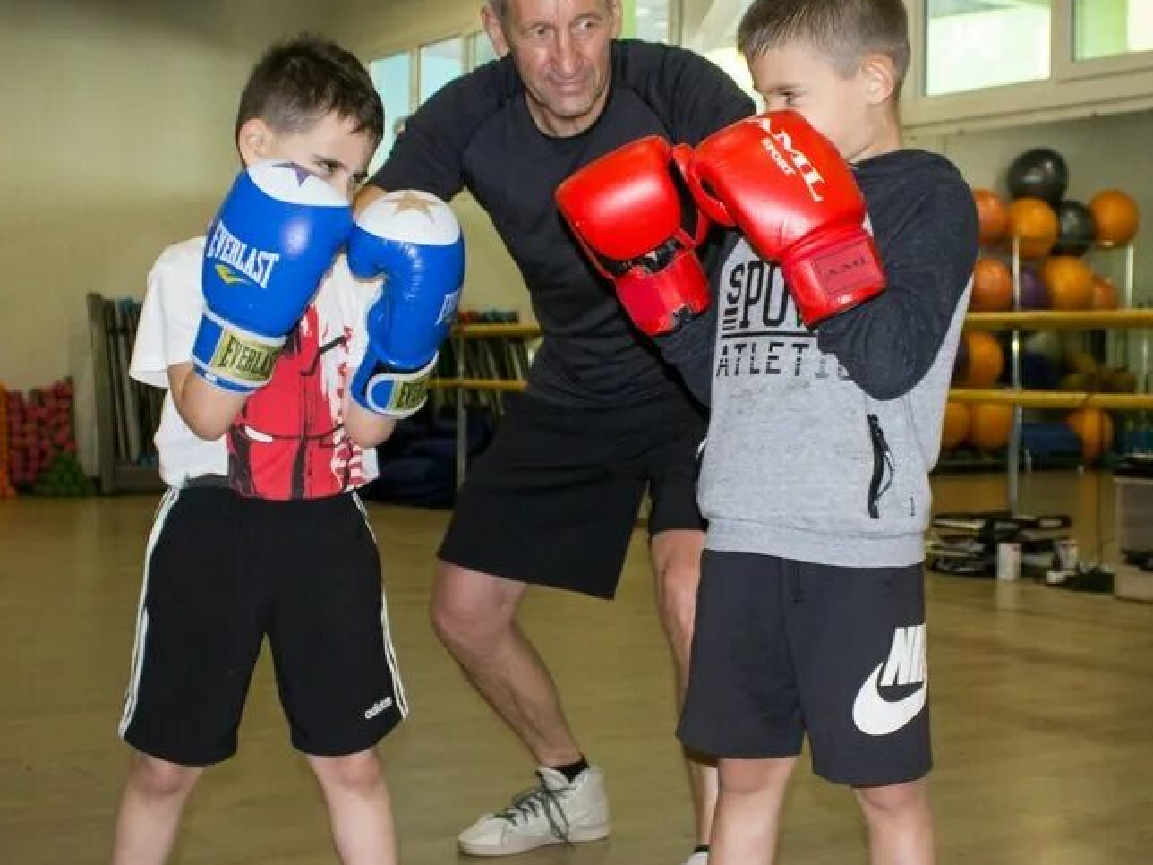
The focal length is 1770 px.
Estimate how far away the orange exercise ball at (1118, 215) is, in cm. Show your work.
Edge pixels: (1114, 189), (1114, 248)
Real size ≈ 30.8 cm
Size in pixels = 248 − 189 = 59 px
Distance from the camera = focal length × real size / size in pixels = 1770 × 30.8 / 59 = 924.0 cm
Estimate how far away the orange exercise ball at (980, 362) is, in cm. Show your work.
Edge pixels: (980, 329), (980, 388)
Real size ≈ 29.1 cm
Size in pixels = 388 − 329 = 59 px
Distance from the camera = focal length × real size / size in pixels = 1770 × 29.1 / 59 = 873.0 cm
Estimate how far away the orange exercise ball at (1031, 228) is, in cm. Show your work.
Edge pixels: (1034, 198), (1034, 259)
Real size ≈ 29.5 cm
Size in pixels = 259 − 198 = 61 px
Distance from the camera = focal length × real size / size in pixels = 1770 × 29.5 / 61 = 856.0 cm
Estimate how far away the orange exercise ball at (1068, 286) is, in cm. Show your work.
Edge pixels: (1068, 255), (1068, 311)
Real size ≈ 27.5 cm
Size in pixels = 311 − 255 = 56 px
Distance from the camera = focal length × real size / size in pixels = 1770 × 27.5 / 56 = 869.2 cm
